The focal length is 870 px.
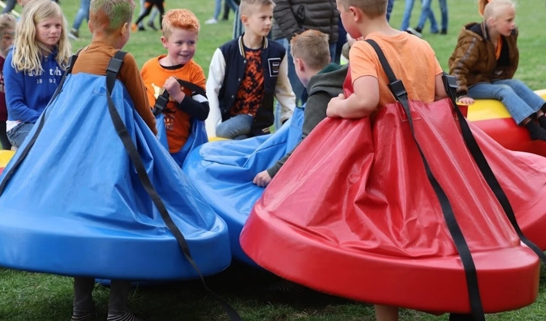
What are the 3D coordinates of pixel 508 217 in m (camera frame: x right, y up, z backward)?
(1.06, -0.26, -3.94)

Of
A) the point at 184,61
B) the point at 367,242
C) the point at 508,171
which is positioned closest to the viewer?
the point at 367,242

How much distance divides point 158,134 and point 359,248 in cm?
197

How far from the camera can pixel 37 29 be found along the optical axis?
18.4 ft

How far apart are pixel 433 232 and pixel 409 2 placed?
45.0 feet

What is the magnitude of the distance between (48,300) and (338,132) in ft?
6.40

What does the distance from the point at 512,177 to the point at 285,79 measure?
96.5 inches

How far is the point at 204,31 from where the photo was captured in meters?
17.7

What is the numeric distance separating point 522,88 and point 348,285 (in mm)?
4093

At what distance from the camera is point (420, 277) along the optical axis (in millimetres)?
3432

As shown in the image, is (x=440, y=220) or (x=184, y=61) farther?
(x=184, y=61)

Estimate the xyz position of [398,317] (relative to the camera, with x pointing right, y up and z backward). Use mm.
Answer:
(640, -798, -4440)

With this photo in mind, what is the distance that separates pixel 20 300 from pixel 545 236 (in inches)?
110

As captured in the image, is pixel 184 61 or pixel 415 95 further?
pixel 184 61

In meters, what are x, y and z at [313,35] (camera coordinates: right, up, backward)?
(0.22, 0.69, -4.81)

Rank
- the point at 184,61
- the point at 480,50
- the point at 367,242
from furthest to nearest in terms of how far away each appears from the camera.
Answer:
the point at 480,50 > the point at 184,61 > the point at 367,242

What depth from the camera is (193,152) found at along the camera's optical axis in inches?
208

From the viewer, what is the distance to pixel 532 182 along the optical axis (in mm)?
4462

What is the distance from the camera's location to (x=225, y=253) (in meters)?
4.22

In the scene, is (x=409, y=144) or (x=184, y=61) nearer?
(x=409, y=144)

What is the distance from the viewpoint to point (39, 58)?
566 cm

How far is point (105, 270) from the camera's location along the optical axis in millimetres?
3695

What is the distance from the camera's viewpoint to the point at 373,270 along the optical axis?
346cm
